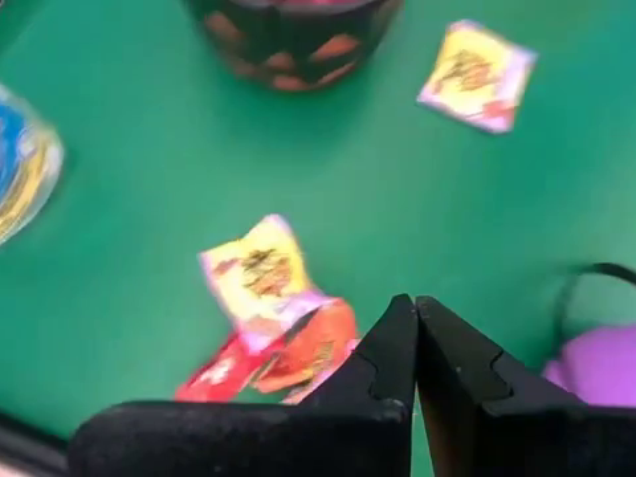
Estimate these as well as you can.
Supposing the image were spun a quarter turn four times, would the yellow crinkly foil candy packet @ (268, 296) lie to the left or right of the yellow Sour Patch packet @ (475, 88)? Return JSON.
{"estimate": "left"}

To line the yellow Sour Patch packet @ (475, 88) up vertically with the yellow crinkly foil candy packet @ (268, 296) in the picture, must the yellow Sour Patch packet @ (475, 88) slide to the right? Return JSON.
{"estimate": "no"}

If you scatter-plot the objects' pixel coordinates on matplotlib's default y-up axes without inverting them, which of the yellow Sour Patch packet @ (475, 88) or the yellow crinkly foil candy packet @ (268, 296) is plotted higher? Return JSON.
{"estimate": "the yellow crinkly foil candy packet"}

